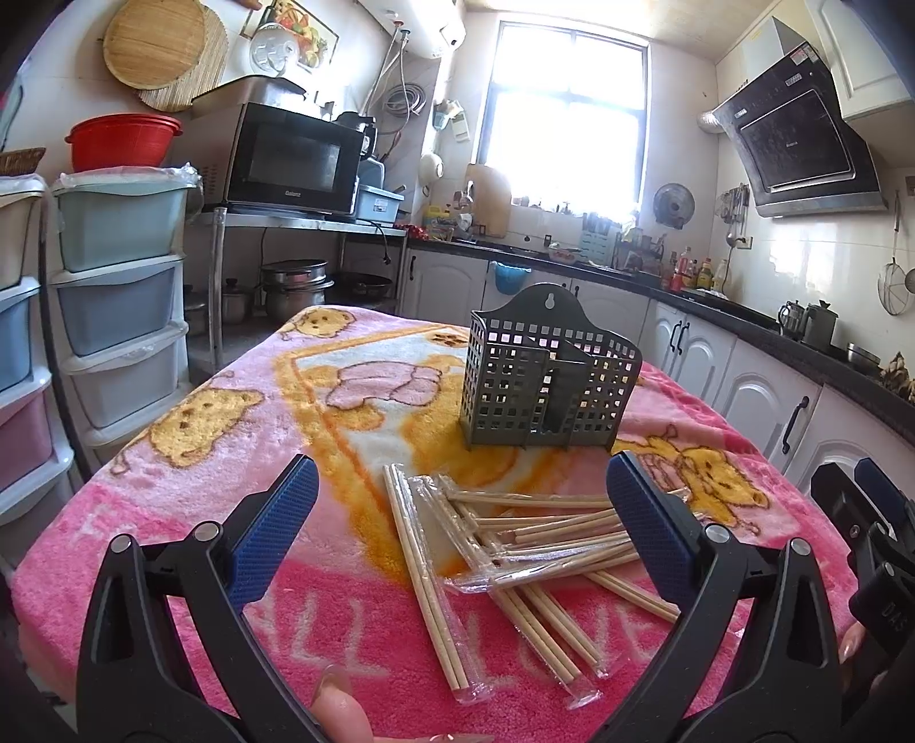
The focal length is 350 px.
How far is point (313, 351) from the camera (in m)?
0.51
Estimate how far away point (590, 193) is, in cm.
199.2
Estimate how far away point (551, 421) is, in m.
0.35
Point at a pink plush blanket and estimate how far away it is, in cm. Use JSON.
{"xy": [360, 390], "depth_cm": 41.6}
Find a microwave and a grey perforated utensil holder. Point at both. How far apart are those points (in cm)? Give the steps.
Microwave: at (258, 153), depth ≈ 62.7 cm
Grey perforated utensil holder: at (548, 378), depth ≈ 33.0 cm
Offset in the image plane ≈ 75.6 cm
Depth offset = 62.7 - 33.0 = 29.7 cm
Total distance = sqrt(offset in the image plane^2 + depth offset^2) = sqrt(75.6^2 + 29.7^2) = 81.2 cm
